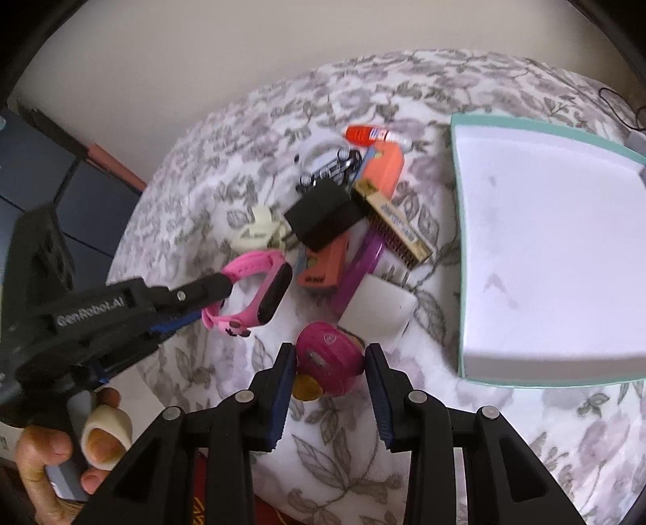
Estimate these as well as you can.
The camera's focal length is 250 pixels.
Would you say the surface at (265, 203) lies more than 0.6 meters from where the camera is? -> nope
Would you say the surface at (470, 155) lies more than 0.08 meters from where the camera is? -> yep
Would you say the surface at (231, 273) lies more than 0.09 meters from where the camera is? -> yep
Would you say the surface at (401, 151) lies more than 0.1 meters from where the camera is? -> yep
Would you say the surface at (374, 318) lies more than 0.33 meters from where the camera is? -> nope
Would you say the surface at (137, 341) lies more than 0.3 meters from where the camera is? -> nope
